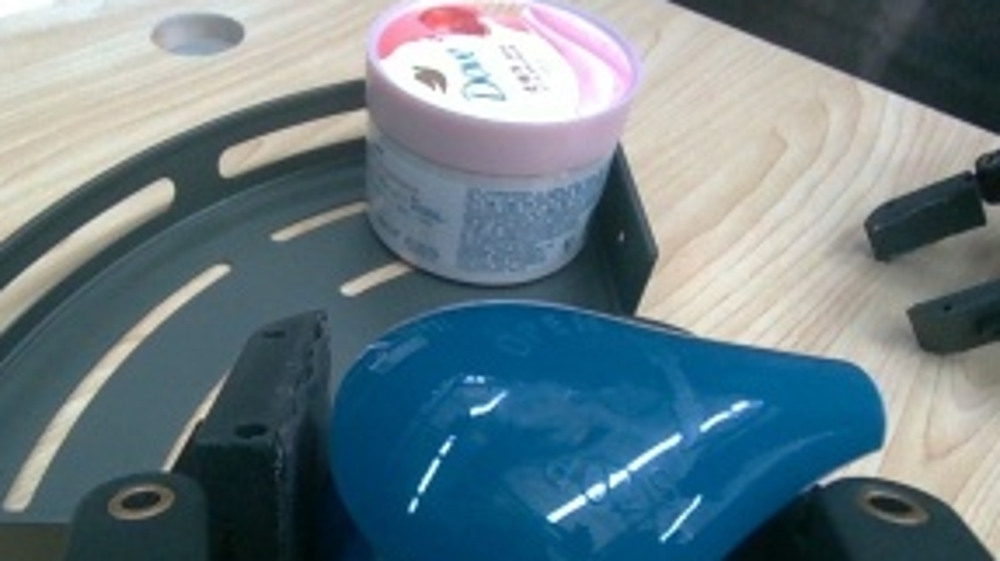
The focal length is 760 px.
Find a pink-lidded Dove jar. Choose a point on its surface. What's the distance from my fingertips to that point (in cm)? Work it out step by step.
Where the fingertips would meet: pixel (465, 402), depth: about 11.4 cm
Pink-lidded Dove jar: pixel (500, 74), depth: about 25.4 cm
Forward = object depth - fingertip depth = 25.4 - 11.4 = 14.0 cm
Right of the fingertips: about 2.4 cm
Down from the fingertips: about -10.1 cm
Total distance = sqrt(forward^2 + right^2 + down^2) = sqrt(14.0^2 + 2.4^2 + (-10.1)^2) = 17.4 cm
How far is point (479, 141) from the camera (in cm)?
24.0
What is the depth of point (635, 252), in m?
0.262
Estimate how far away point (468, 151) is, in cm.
24.3
